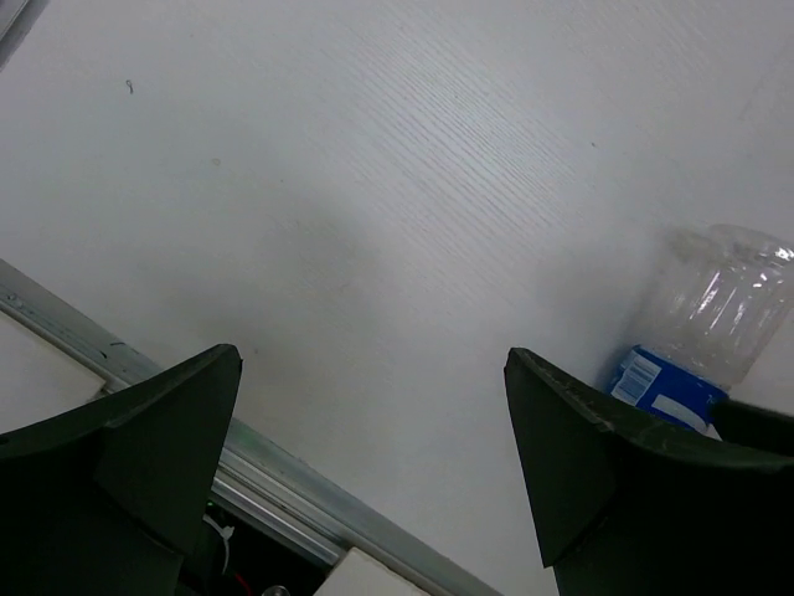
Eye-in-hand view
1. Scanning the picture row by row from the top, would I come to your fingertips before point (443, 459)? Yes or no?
yes
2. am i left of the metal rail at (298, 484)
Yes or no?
no
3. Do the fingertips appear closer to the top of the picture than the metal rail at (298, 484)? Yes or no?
yes
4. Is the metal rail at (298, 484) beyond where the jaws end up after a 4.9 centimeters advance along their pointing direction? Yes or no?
no
